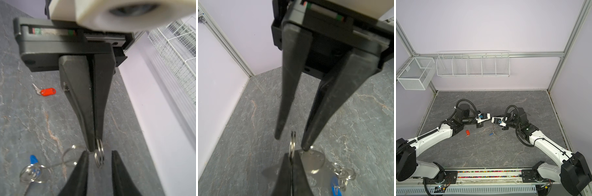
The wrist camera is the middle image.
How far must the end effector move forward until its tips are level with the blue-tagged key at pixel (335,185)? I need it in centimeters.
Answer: about 6.9 cm
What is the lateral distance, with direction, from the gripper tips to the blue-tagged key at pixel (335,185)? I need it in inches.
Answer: right by 3.9 in
